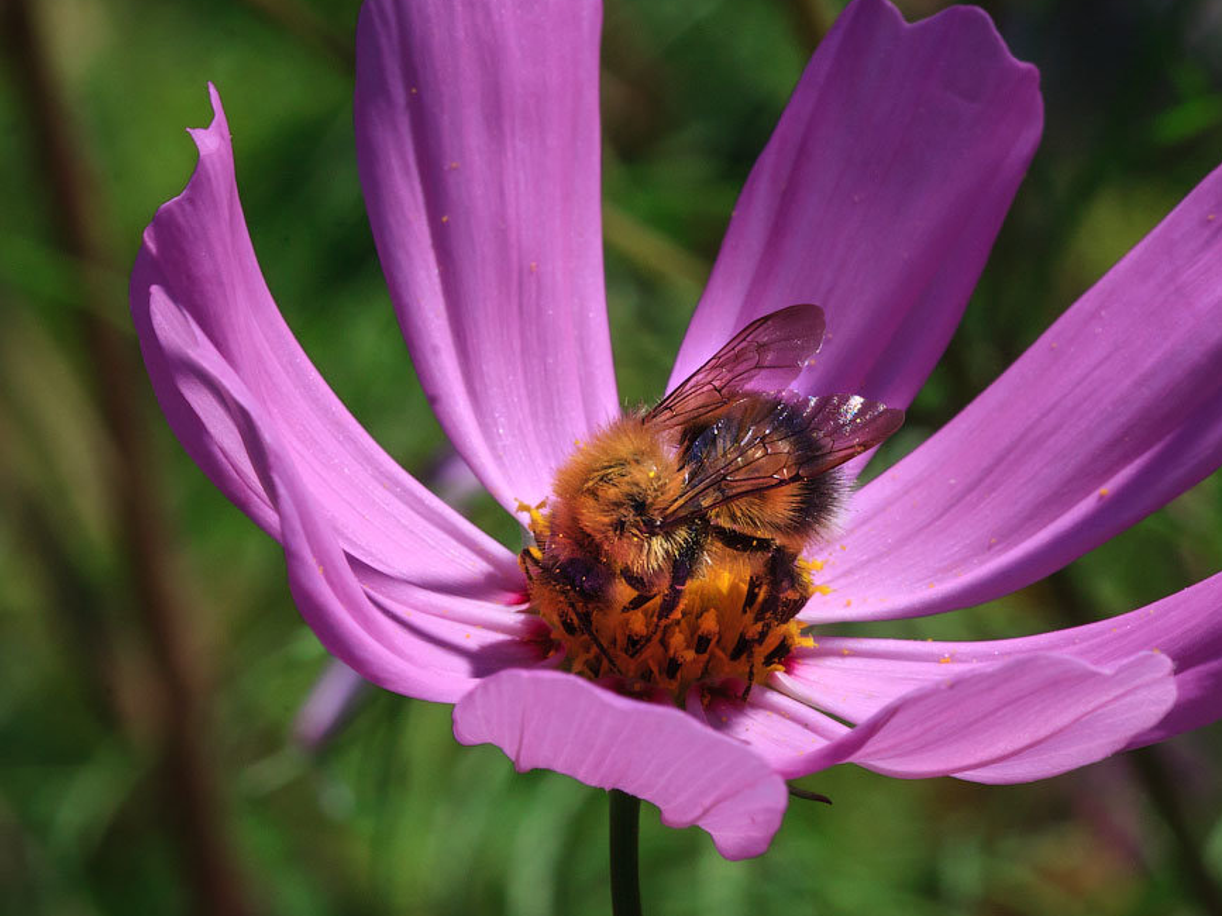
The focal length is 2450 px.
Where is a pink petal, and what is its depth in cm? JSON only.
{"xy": [1184, 626], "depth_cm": 9.9}
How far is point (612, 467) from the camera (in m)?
0.11
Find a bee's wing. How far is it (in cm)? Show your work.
Location: (787, 450)
Edge pixels: (661, 510), (895, 407)
Apparent span = sqrt((895 - 661)^2 + (510 - 407)^2) = 256 px
True span ≈ 1.2 cm
Depth = focal length * true span / apparent span = 2450 * 1.2 / 256 = 11.5 cm
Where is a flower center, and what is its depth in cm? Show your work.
Location: (668, 613)
Edge pixels: (530, 601), (811, 640)
Apparent span = sqrt((811 - 530)^2 + (640 - 601)^2) = 284 px
True span ≈ 1.3 cm
Depth = focal length * true span / apparent span = 2450 * 1.3 / 284 = 11.2 cm
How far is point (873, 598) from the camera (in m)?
0.12
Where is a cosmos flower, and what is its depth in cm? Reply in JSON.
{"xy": [885, 298], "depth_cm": 12.0}
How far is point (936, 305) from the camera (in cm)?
11.8
